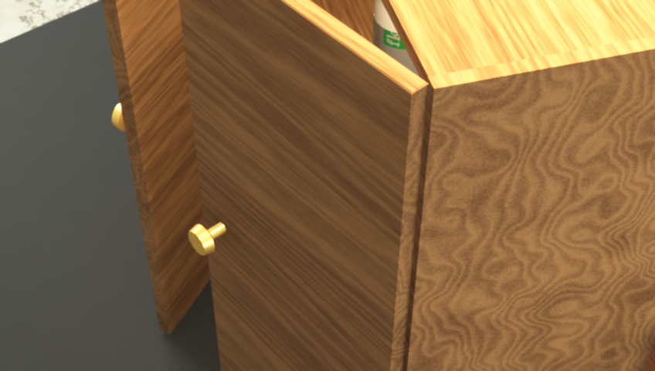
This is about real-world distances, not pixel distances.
[request] What distance separates point (153,174) from point (415,357)?
[reply] About 14.2 inches.
[request] Is point (231,347) nearer to the camera than point (415,357), or the other way round?
[reply] Point (415,357).
[request] What is the distance between point (487,361) and point (29,5), measured point to point?
[reply] About 95.1 inches.
